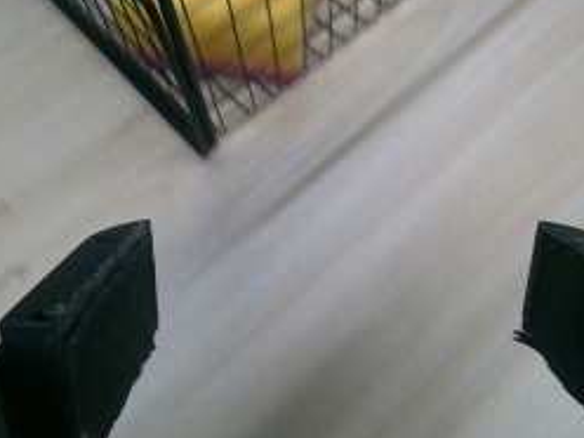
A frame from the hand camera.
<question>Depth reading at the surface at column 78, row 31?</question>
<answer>Roughly 0.221m.</answer>
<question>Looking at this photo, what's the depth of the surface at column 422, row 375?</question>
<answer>It's roughly 0.156m from the lens.</answer>
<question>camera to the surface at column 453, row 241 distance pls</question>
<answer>The depth is 0.172m.</answer>
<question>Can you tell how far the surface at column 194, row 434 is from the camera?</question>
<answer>0.155m.</answer>
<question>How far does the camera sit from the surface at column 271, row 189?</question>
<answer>Roughly 0.184m from the viewpoint.</answer>
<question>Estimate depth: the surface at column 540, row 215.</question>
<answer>0.173m from the camera.</answer>
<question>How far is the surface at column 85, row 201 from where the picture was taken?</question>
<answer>0.189m, roughly.</answer>
